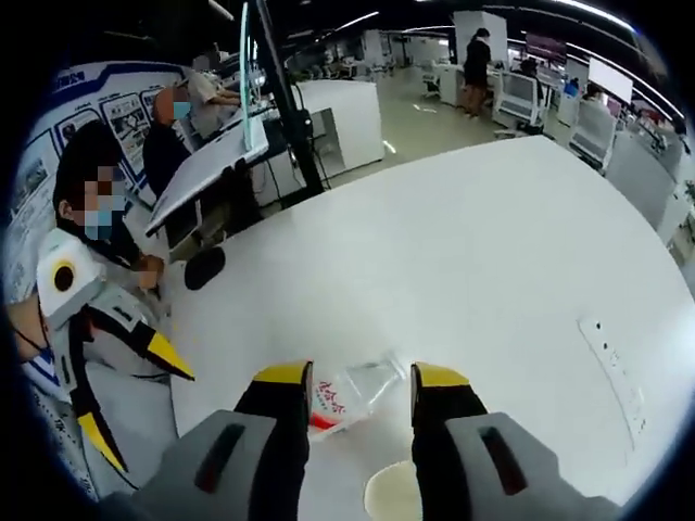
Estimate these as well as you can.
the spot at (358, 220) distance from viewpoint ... 37.2 centimetres
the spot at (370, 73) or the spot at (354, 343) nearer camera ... the spot at (354, 343)
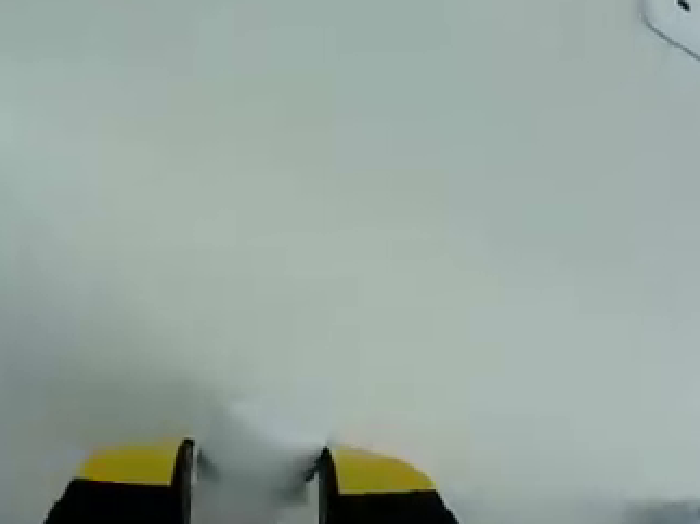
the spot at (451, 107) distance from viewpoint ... 16.8 centimetres
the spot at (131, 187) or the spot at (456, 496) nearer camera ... the spot at (456, 496)
